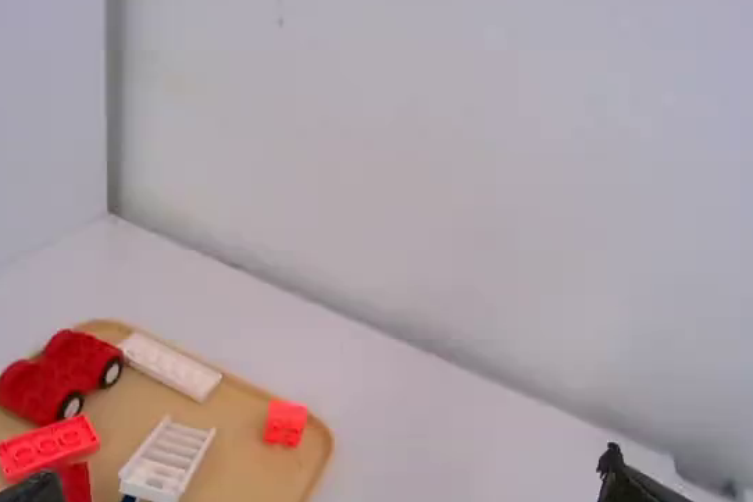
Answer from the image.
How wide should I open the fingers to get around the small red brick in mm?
33

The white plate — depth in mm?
490

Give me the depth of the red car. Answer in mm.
429

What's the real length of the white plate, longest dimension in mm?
99

